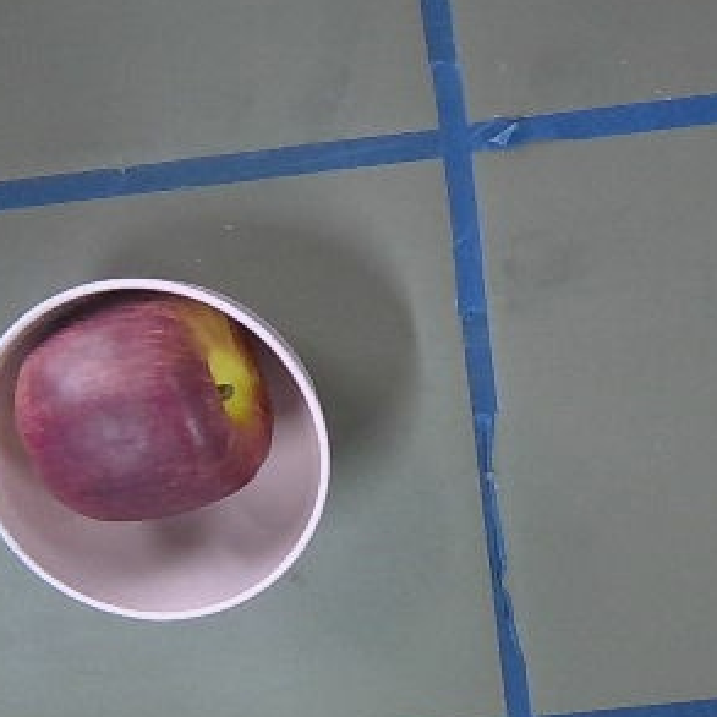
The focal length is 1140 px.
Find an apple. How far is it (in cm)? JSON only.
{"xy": [140, 397], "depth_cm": 35.3}
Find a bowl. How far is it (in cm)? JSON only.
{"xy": [189, 564], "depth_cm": 41.1}
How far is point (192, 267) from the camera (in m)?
0.412
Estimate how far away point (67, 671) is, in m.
0.463
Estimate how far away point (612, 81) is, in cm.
39.0
